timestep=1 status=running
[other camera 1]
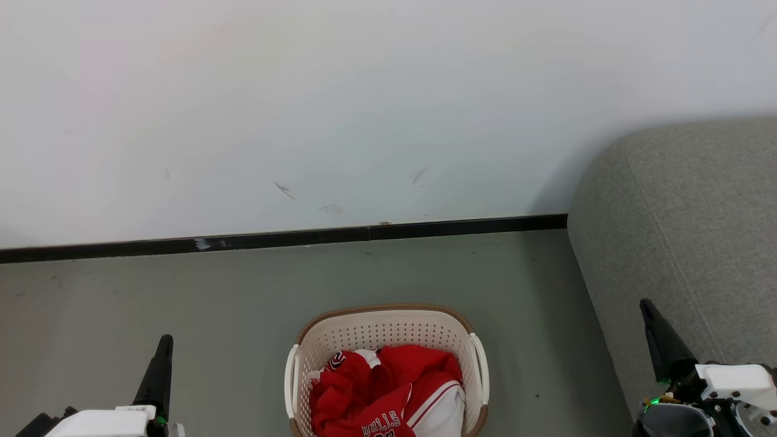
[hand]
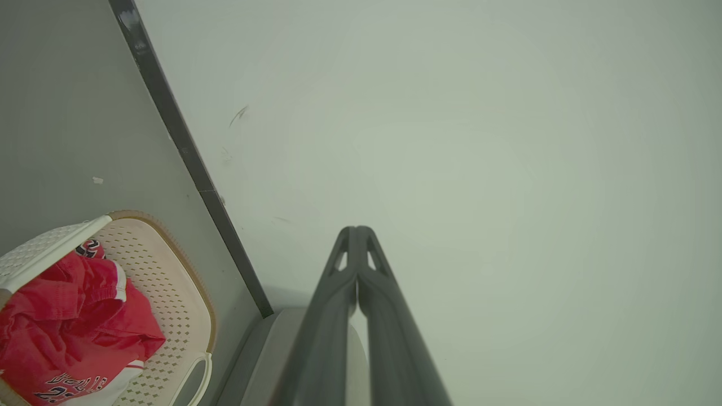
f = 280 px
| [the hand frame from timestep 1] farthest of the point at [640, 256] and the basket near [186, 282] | point at [640, 256] |
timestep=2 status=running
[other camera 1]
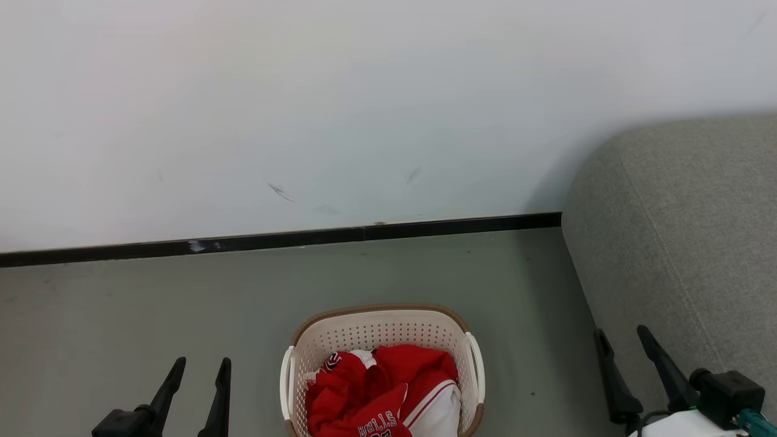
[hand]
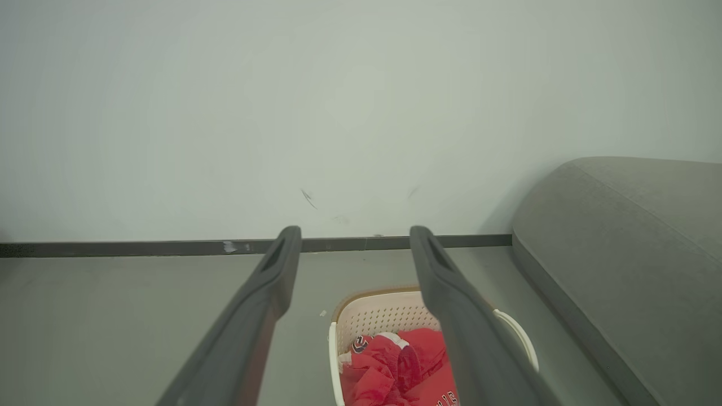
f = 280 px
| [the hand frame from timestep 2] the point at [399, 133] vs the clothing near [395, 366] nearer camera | clothing near [395, 366] |
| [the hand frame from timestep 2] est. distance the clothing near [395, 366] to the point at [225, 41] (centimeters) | 59.1 |
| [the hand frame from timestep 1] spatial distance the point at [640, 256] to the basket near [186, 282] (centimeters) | 91.6 |
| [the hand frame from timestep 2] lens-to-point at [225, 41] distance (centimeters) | 43.9 |
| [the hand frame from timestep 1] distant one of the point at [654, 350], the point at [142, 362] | point at [654, 350] |
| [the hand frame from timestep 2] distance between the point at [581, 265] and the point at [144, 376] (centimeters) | 80.9 |
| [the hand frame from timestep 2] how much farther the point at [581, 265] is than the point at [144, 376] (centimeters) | 8.7 |
